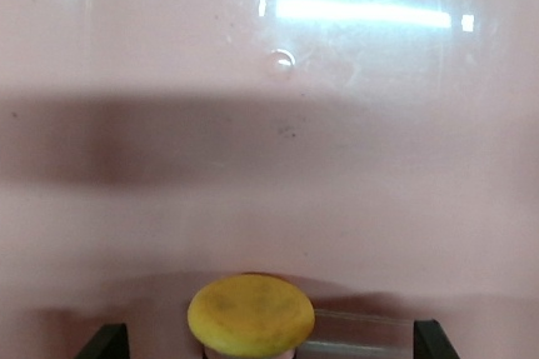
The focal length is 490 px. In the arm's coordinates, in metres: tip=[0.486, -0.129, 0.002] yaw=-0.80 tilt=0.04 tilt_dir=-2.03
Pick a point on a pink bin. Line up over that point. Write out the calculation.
Pink bin: at (302, 106)
Spot straight below the gripper: (272, 334)
Offset right in the picture ~ 0.011 m
Offset up in the picture ~ 0.076 m
Picture right, in the arm's axes = (cos(yaw), sin(yaw)) = (cos(-0.80), sin(-0.80)) = (0.697, -0.717)
Picture up, in the arm's axes = (-sin(yaw), cos(yaw)) = (0.717, 0.697)
Move = offset right * picture right + offset up * picture up = 0.011 * (0.697, -0.717) + 0.076 * (0.717, 0.697) = (0.062, 0.045) m
Goal = tip + move = (0.486, -0.129) + (0.062, 0.045) = (0.548, -0.084) m
Length of the move = sqrt(0.062**2 + 0.045**2) = 0.077 m
Lined up already (within 0.02 m)? 0.077 >= 0.02, so no
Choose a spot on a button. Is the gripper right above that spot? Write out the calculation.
Button: at (249, 350)
Spot straight below the gripper: (272, 334)
Offset right in the picture ~ -0.006 m
Offset up in the picture ~ 0.007 m (measured parallel to the ground, though from here the point appears below the landing spot)
Picture right, in the arm's axes = (cos(yaw), sin(yaw)) = (cos(-0.80), sin(-0.80)) = (0.697, -0.717)
Picture up, in the arm's axes = (-sin(yaw), cos(yaw)) = (0.717, 0.697)
Move = offset right * picture right + offset up * picture up = -0.006 * (0.697, -0.717) + 0.007 * (0.717, 0.697) = (0.001, 0.009) m
Goal = tip + move = (0.486, -0.129) + (0.001, 0.009) = (0.487, -0.120) m
Length of the move = sqrt(0.001**2 + 0.009**2) = 0.009 m
Lined up (within 0.02 m)? 0.009 < 0.02, so yes
